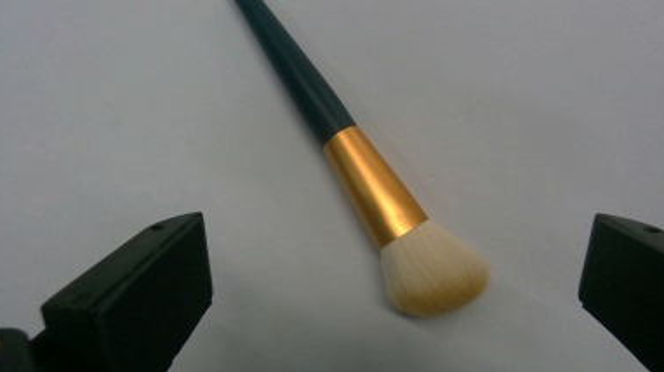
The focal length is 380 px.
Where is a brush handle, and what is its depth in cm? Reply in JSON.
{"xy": [325, 115], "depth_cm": 14.8}
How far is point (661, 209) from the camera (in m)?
0.15
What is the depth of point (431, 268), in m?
0.13
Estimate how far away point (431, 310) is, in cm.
13.0
